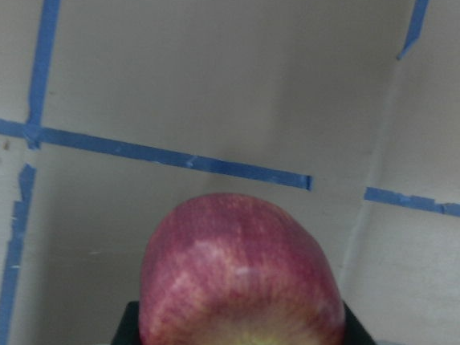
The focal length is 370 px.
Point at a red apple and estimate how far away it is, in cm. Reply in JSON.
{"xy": [241, 297], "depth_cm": 12.2}
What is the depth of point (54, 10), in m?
0.232
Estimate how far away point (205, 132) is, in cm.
25.6
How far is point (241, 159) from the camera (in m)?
0.262
